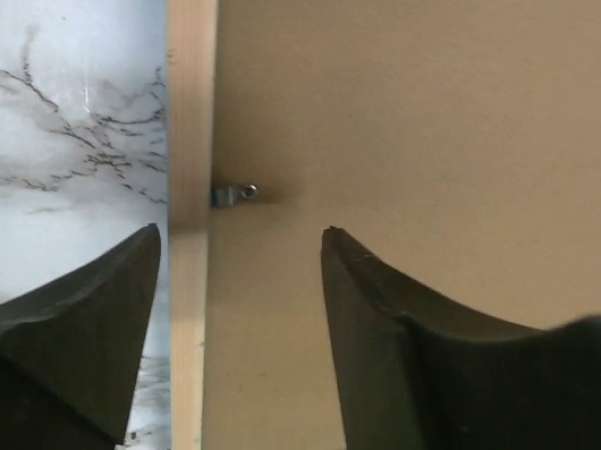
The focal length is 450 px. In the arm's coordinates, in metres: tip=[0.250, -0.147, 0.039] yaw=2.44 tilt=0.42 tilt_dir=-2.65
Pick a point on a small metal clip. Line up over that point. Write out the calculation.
Small metal clip: at (222, 197)
Going straight down, the gripper lands at: (236, 204)
Offset right in the picture ≈ -0.005 m
Offset up in the picture ≈ 0.004 m
Picture right, in the arm's axes = (cos(yaw), sin(yaw)) = (cos(2.44), sin(2.44)) = (-0.764, 0.645)
Picture up, in the arm's axes = (-sin(yaw), cos(yaw)) = (-0.645, -0.764)
Move = offset right * picture right + offset up * picture up = -0.005 * (-0.764, 0.645) + 0.004 * (-0.645, -0.764) = (0.001, -0.006) m
Goal = tip + move = (0.250, -0.147) + (0.001, -0.006) = (0.251, -0.153) m
Distance to move = sqrt(0.001^2 + (-0.006)^2) = 0.006 m
Already lined up (within 0.02 m)? 0.006 < 0.02, so yes
